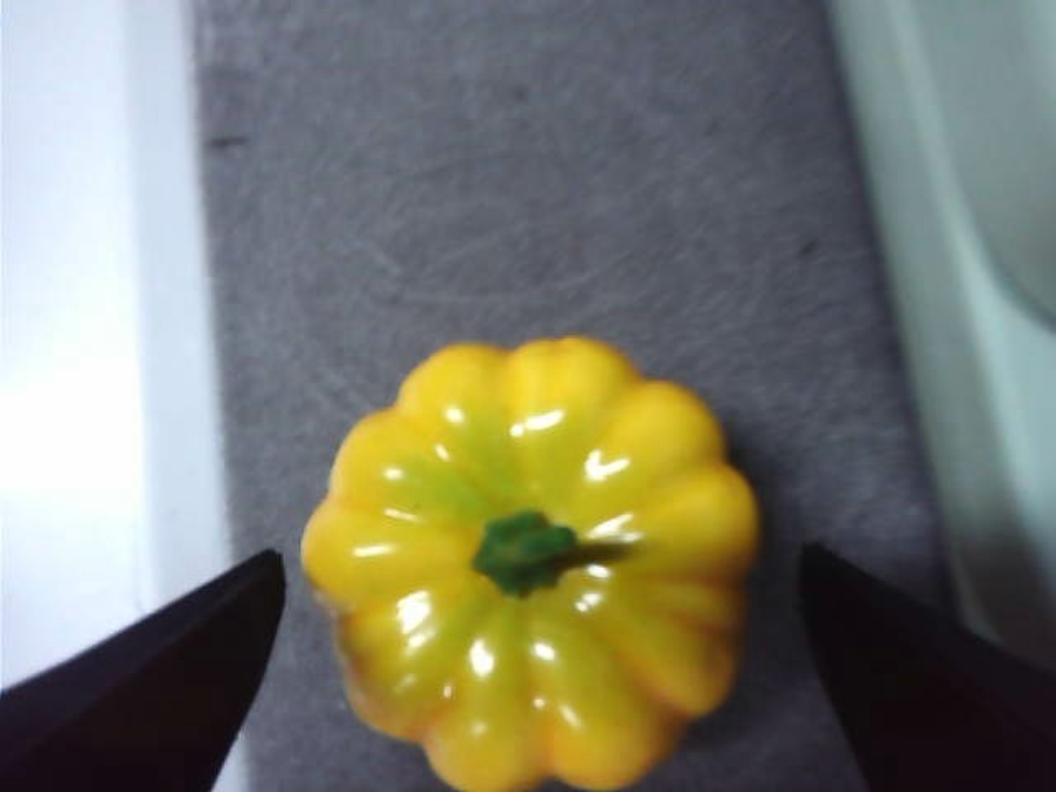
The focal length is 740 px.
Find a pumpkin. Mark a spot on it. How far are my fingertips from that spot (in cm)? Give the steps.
Where the fingertips would meet: pixel (547, 572), depth ≈ 12.3 cm
Pumpkin: pixel (528, 553), depth ≈ 10.8 cm
Forward = object depth - fingertip depth = 10.8 - 12.3 = -1.5 cm
Right of the fingertips ≈ -0.3 cm
Down from the fingertips ≈ -0.6 cm
Total distance = √(forward² + right² + down²) = √((-1.5)² + (-0.3)² + (-0.6)²) = 1.6 cm
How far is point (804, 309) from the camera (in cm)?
17.3
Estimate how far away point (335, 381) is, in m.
0.175
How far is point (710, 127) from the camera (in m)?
0.181
